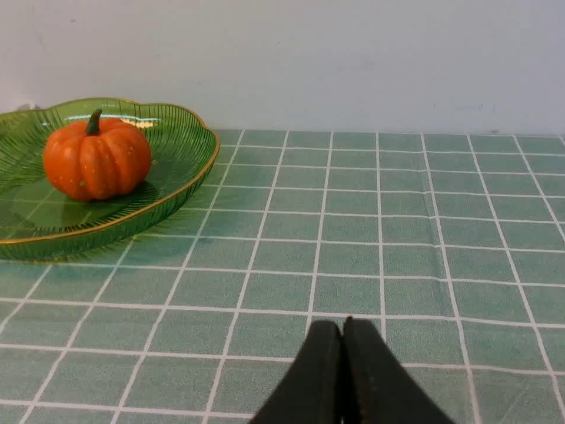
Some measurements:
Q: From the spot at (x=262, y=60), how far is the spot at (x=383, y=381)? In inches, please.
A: 18.9 inches.
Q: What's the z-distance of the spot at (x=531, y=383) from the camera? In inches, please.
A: 10.7 inches.
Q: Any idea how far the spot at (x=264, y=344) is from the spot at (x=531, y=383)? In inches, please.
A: 5.7 inches.
